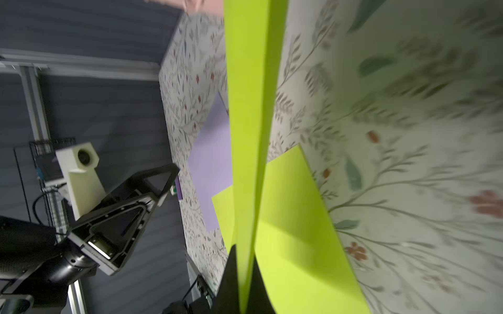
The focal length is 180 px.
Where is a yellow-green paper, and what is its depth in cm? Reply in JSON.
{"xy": [310, 280], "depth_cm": 20.7}
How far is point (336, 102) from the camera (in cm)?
15.2
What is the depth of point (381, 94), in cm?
12.6
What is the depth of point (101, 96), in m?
0.638
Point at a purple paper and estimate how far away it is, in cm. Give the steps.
Location: (210, 164)
Opposite edges: (207, 117), (213, 229)
Size in the image = sqrt((213 - 207)^2 + (229 - 117)^2) = 112 px
Actual size: about 26.2 cm
Depth = focal length * actual size / size in the image = 180 * 26.2 / 112 = 42.1 cm
